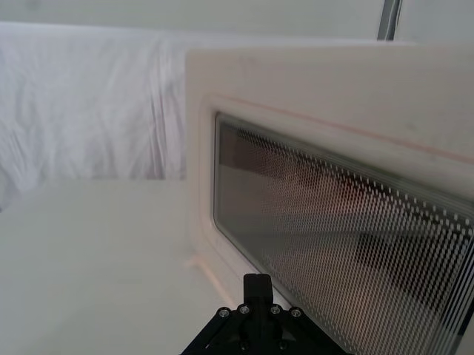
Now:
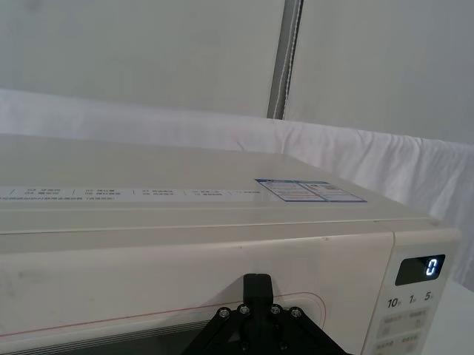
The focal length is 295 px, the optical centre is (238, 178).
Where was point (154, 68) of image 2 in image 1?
[281, 14]
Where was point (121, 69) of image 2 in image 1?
[256, 18]
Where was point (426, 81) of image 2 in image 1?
out of view
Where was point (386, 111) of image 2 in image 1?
out of view
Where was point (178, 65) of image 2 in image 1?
[300, 9]
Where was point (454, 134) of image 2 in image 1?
out of view
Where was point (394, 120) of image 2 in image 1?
out of view
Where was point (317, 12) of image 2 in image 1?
out of view
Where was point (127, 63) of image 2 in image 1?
[261, 12]
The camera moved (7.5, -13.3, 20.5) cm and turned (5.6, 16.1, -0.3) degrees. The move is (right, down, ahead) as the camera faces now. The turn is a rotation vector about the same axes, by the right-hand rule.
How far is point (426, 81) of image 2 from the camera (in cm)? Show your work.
Same point in image 1: out of view, so can't triangulate
Depth by eye ≈ 89.1 cm
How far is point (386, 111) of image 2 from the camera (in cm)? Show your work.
Same point in image 1: out of view, so can't triangulate
Depth by eye ≈ 89.9 cm
